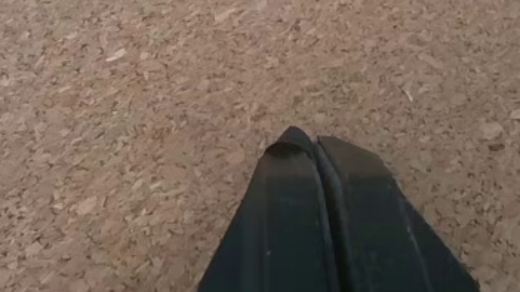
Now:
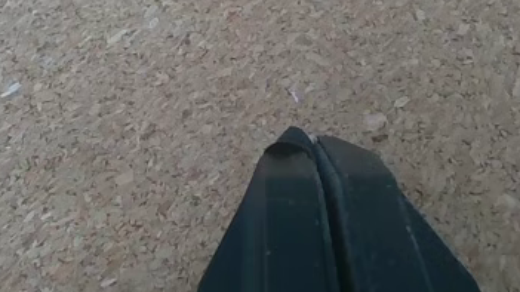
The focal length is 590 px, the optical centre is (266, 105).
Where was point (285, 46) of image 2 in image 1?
[397, 44]
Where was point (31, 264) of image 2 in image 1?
[140, 233]
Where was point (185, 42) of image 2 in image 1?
[295, 28]
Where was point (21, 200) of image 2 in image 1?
[128, 167]
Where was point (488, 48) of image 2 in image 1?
out of view
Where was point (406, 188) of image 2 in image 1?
out of view
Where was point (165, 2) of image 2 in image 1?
out of view
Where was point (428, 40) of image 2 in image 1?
out of view
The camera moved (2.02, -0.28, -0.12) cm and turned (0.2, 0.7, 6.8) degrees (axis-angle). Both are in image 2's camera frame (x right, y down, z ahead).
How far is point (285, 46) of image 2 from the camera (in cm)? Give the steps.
Same point in image 1: (397, 44)
Lens distortion: small
Without the rotation = (397, 44) rotated by (-0.2, -0.7, -6.8) degrees = (381, 32)
Parallax in x = 381 - 285 = 96 px
Pixels from centre = 381 - 266 = 115 px
Depth = (focal length × move right - pixels from centre × move ahead) / parallax = (590 × 2.02 - 115 × (-0.12)) / 96 = (1191.8 - (-13.8)) / 96 = 1205.6 / 96 = 12.6 cm
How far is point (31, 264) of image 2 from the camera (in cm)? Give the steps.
Same point in image 1: (140, 233)
Lens distortion: small
Without the rotation = (140, 233) rotated by (-0.2, -0.7, -6.8) degrees = (149, 250)
Parallax in x = 149 - 31 = 118 px
Pixels from centre = 149 - 266 = -117 px
Depth = (focal length × move right - pixels from centre × move ahead) / parallax = (590 × 2.02 - (-117) × (-0.12)) / 118 = (1191.8 - 14.04) / 118 = 1177.76 / 118 = 10.0 cm
